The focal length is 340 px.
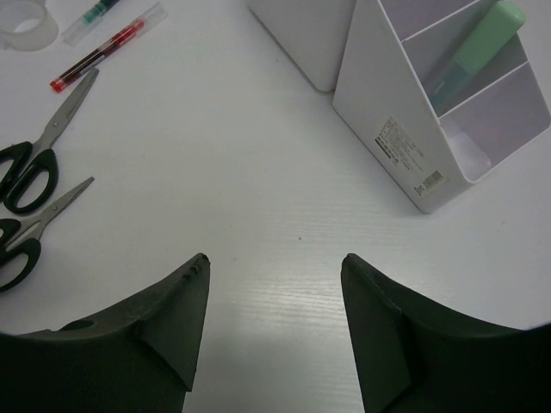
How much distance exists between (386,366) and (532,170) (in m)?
0.316

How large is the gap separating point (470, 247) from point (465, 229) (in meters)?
0.016

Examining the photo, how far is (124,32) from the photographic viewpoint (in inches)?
13.32

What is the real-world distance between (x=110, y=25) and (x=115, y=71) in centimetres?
6.2

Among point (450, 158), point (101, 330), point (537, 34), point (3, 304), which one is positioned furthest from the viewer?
point (537, 34)

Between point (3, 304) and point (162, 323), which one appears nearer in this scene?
point (162, 323)

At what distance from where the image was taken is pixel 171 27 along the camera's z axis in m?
0.353

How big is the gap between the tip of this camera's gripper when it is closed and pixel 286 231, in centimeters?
13.5

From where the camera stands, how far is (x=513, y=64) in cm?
23.9

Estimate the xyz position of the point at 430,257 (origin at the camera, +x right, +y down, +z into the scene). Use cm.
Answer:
(12.5, 4.1, 28.2)

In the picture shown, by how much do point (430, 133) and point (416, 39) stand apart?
0.202 ft

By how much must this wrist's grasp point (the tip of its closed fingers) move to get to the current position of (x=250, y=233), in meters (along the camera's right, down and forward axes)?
(-0.022, -0.003, 0.133)

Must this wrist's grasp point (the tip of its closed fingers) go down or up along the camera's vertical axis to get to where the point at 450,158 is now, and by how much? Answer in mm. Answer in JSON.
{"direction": "up", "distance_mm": 57}

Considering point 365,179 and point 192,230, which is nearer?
point 192,230

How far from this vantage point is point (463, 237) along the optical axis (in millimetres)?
289

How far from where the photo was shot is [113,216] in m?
0.281

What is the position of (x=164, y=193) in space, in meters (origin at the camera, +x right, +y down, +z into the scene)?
(-0.099, -0.013, 0.290)

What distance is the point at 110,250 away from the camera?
0.891 ft

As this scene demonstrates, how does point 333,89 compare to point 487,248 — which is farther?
point 333,89

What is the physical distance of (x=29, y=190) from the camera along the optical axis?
11.21 inches

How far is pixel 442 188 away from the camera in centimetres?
25.1

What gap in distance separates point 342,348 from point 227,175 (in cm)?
16.9

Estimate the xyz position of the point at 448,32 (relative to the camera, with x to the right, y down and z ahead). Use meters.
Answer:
(0.116, -0.121, 0.230)

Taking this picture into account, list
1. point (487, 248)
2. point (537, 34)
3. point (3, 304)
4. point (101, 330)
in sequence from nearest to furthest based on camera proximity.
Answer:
point (101, 330) < point (3, 304) < point (487, 248) < point (537, 34)

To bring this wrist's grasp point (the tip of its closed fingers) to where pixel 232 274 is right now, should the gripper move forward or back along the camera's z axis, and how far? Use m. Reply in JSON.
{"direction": "forward", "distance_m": 0.121}

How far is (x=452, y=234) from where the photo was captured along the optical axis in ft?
0.950

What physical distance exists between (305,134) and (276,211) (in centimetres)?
8.0
